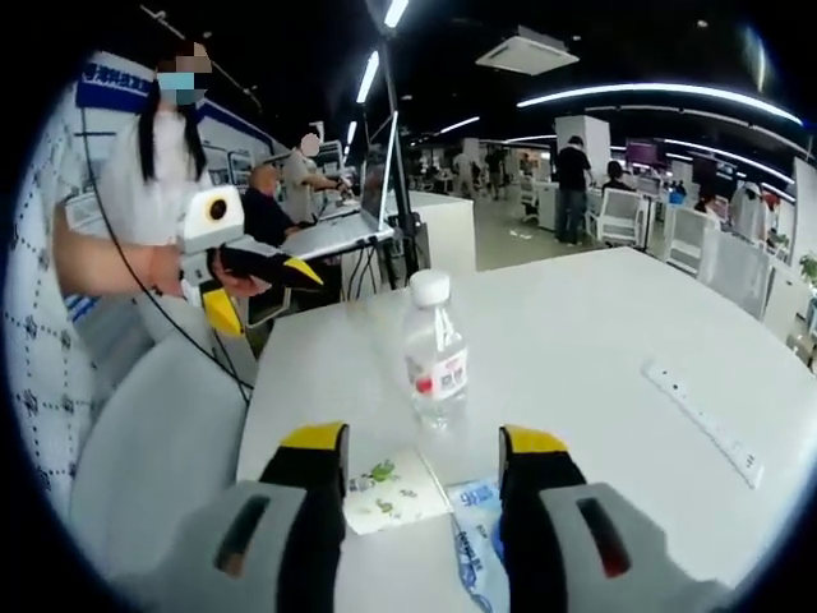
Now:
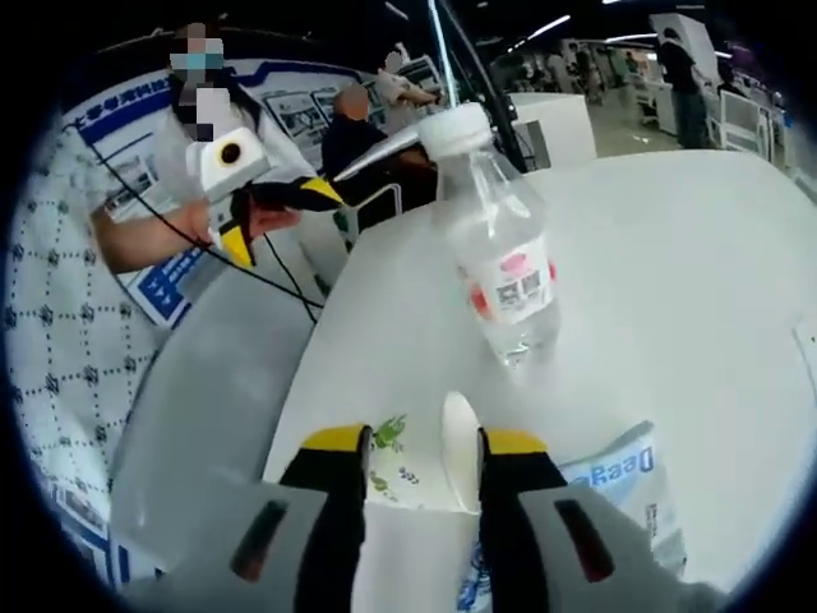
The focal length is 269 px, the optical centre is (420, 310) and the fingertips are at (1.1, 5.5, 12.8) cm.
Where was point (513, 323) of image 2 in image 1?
[443, 397]
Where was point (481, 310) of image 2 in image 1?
[425, 390]
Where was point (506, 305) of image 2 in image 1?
[444, 387]
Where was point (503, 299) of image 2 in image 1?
[443, 383]
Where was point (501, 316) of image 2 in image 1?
[438, 393]
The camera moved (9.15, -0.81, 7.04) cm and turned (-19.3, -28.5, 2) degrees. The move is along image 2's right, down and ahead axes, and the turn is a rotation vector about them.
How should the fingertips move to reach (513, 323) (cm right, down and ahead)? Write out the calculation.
Same point in image 1: (443, 397)
Lens distortion: small
Corrected for the turn = (443, 397) rotated by (19.3, 28.5, -2) degrees = (595, 305)
Disparity in x = 595 - 513 = 82 px
Pixels from centre = 595 - 420 = 175 px
Depth = (focal length · move right - pixels from centre · move ahead) / disparity = (269 · 9.15 - 175 · 7.04) / 82 = (2461.35 - 1232) / 82 = 1229.35 / 82 = 15.0 cm
Right of the camera ≈ 5.4 cm
Down from the camera ≈ 0.8 cm
From the fingertips = (right, down, depth) - fingertips = (5.4, 0.8, 15.0) - (1.1, 5.5, 12.8) = (4.3, -4.7, 2.2) cm
Between the fingers? no
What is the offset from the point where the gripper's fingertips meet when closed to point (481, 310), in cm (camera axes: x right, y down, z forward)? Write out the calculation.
Same point in image 1: (425, 390)
Lens distortion: small
Corrected for the turn = (425, 390) rotated by (19.3, 28.5, -2) degrees = (572, 297)
Disparity in x = 572 - 481 = 91 px
Pixels from centre = 572 - 420 = 152 px
Depth = (focal length · move right - pixels from centre · move ahead) / disparity = (269 · 9.15 - 152 · 7.04) / 91 = (2461.35 - 1070.08) / 91 = 1391.27 / 91 = 15.3 cm
Right of the camera = (x - centre x) · depth / focal length = (481 - 420) · 15.3 / 269 = 3.5 cm
Down from the camera = (y - centre y) · depth / focal length = (310 - 310) · 15.3 / 269 = 0.0 cm
From the fingertips = (right, down, depth) - fingertips = (3.5, 0.0, 15.3) - (1.1, 5.5, 12.8) = (2.4, -5.5, 2.5) cm
Between the fingers? no
